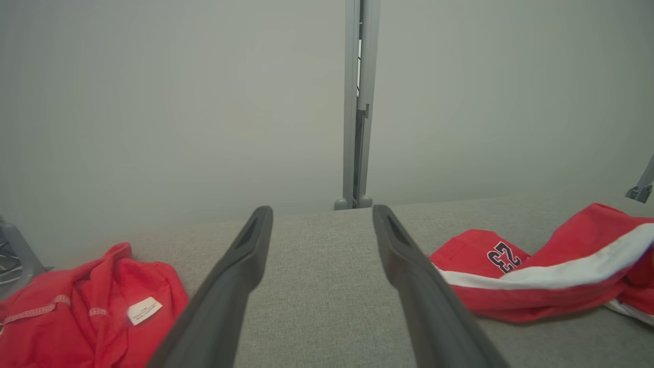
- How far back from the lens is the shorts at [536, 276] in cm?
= 20.9
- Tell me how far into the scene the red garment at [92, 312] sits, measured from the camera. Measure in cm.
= 20.1
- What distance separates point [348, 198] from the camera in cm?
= 73.5
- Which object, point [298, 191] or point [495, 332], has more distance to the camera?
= point [298, 191]
